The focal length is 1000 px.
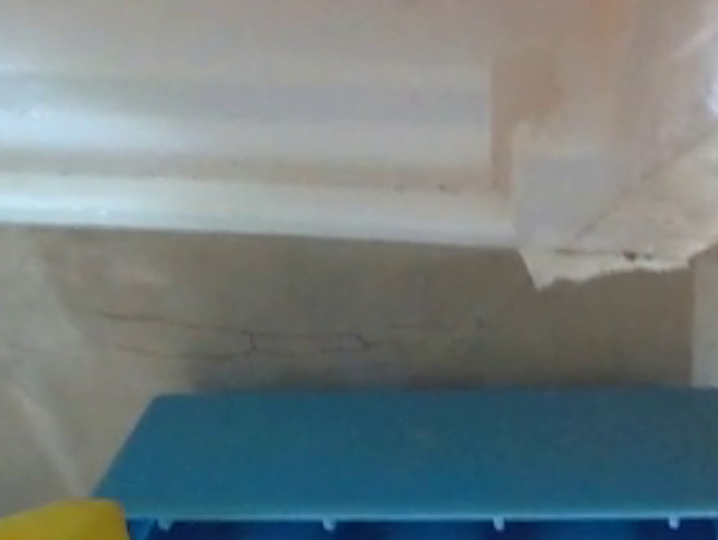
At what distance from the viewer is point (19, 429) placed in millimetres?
129

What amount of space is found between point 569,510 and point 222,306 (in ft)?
0.152

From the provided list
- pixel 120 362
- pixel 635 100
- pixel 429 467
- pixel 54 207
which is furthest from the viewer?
pixel 120 362

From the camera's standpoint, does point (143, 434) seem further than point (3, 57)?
Yes

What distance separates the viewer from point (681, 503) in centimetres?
8.9

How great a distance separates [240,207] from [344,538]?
0.152 ft

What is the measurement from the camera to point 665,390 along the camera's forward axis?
0.348ft

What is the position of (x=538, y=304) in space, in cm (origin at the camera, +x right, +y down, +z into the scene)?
(2.0, 0.4, 11.0)

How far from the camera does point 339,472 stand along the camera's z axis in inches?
3.92

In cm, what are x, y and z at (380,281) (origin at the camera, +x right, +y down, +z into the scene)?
(0.3, 0.1, 11.2)

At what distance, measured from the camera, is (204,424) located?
11.0 cm

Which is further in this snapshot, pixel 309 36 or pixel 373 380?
pixel 373 380

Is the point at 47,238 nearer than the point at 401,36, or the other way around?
the point at 401,36

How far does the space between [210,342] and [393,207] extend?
0.177ft

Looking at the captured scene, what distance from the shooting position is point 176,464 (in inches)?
4.11

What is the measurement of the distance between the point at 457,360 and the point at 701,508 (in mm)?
34

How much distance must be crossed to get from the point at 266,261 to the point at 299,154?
0.049 m

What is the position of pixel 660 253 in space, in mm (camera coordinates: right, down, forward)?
(21, -1, 67)

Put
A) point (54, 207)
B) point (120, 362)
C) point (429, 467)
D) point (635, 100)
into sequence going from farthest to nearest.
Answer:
point (120, 362), point (429, 467), point (54, 207), point (635, 100)

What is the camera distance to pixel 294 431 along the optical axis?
107mm

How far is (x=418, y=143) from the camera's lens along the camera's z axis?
6.2 cm

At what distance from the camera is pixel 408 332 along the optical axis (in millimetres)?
114

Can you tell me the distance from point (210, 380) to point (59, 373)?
1.8 centimetres
